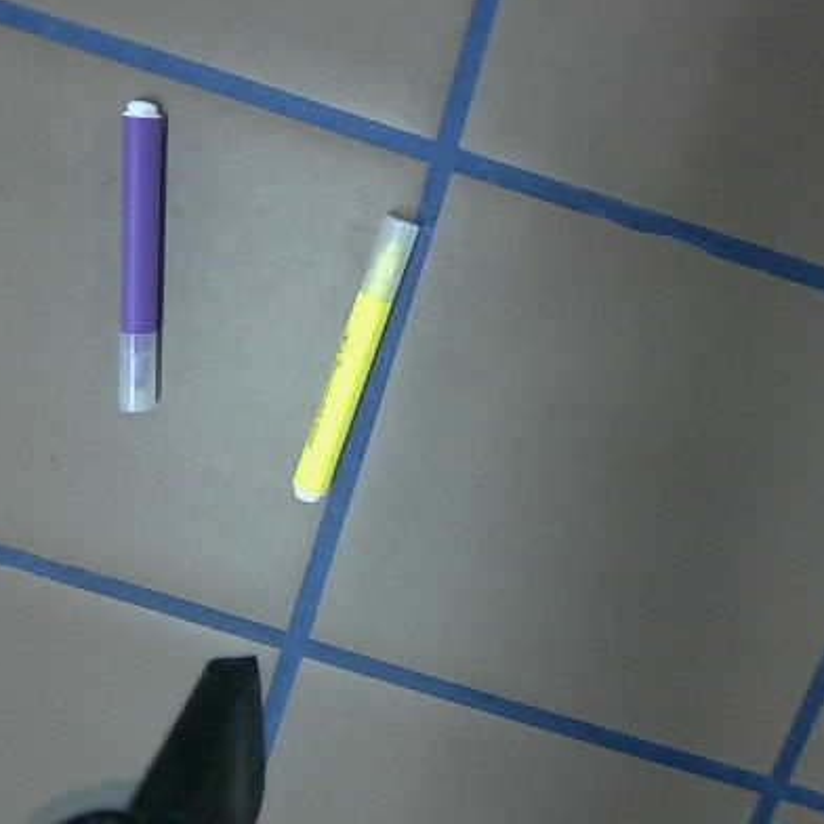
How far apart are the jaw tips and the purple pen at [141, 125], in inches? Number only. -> 12.5
